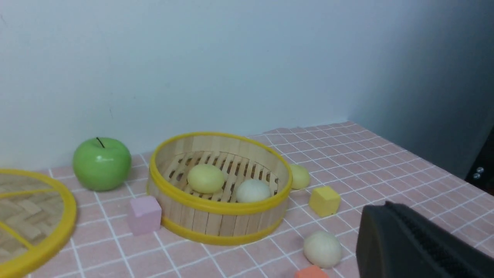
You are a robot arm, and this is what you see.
- If you nudge a selection box from the yellow bun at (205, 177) to the yellow cube at (325, 200) on this image using arrow keys, do you press right or left?
= right
- After swapping the yellow cube at (325, 200) with the yellow bun, is the yellow cube at (325, 200) on the right or left side of the yellow bun, as seen by the camera?
= left
- Is the arm more likely to bump nearby things while moving the steamer basket at (213, 220) than while moving the yellow bun?
= yes
- If the camera can't move and both are equally far away, which of the steamer basket at (213, 220) or the yellow cube at (325, 200) would need a more telephoto setting to fill the picture?
= the yellow cube
